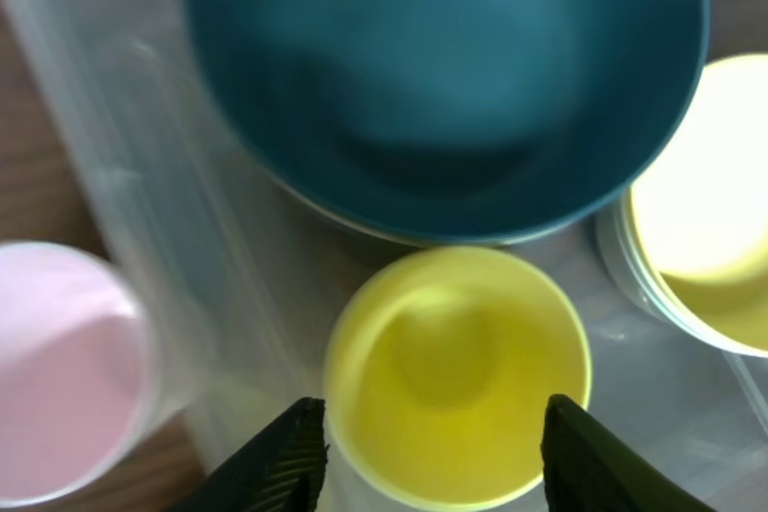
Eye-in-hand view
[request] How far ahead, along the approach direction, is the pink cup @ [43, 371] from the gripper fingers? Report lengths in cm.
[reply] approx. 6.6 cm
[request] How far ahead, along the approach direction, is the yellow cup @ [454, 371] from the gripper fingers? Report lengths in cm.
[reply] approx. 8.4 cm
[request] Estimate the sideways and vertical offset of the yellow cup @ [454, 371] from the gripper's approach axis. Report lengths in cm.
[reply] right 1.4 cm / down 5.8 cm
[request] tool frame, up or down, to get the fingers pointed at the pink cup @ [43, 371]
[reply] down
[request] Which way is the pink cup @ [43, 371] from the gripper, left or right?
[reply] left
